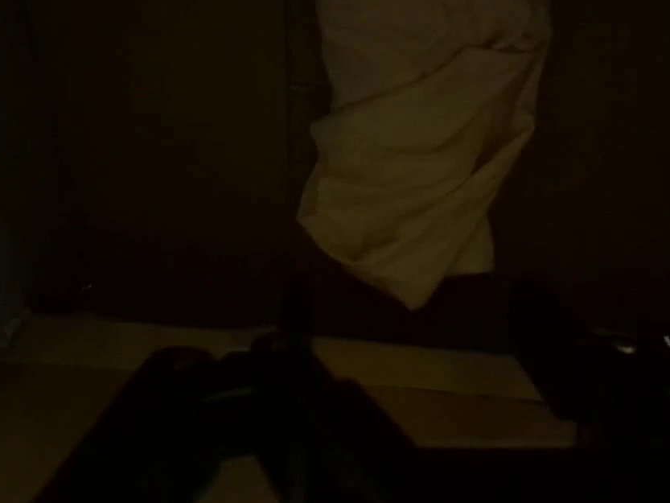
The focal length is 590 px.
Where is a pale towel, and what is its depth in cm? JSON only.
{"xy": [424, 119], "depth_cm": 32.2}
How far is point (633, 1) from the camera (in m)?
0.31
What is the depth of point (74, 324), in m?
0.37
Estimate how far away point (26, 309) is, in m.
0.38
